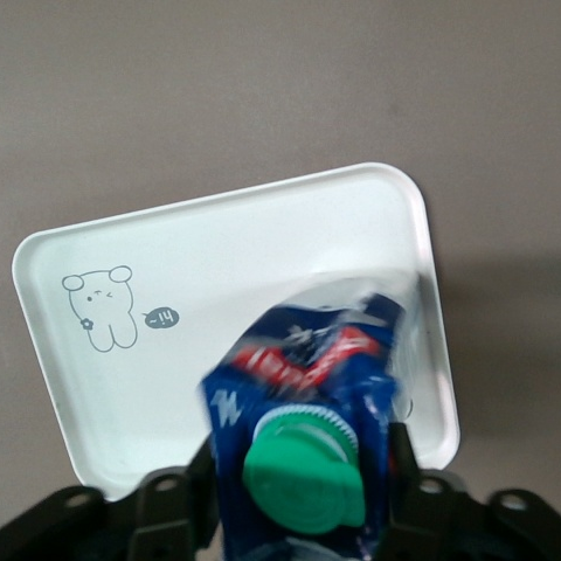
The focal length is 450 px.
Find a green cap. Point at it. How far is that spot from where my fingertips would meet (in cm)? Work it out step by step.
Where the fingertips would meet: pixel (314, 446), depth ≈ 16.4 cm
Green cap: pixel (300, 472), depth ≈ 11.9 cm
Ahead = object depth - fingertip depth = 11.9 - 16.4 = -4.5 cm
Right of the fingertips ≈ -0.1 cm
Down from the fingertips ≈ -0.9 cm
Distance = √(ahead² + right² + down²) = √((-4.5)² + (-0.1)² + (-0.9)²) = 4.6 cm
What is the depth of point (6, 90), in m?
0.321
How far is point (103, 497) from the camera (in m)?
0.110
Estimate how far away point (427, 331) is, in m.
0.307
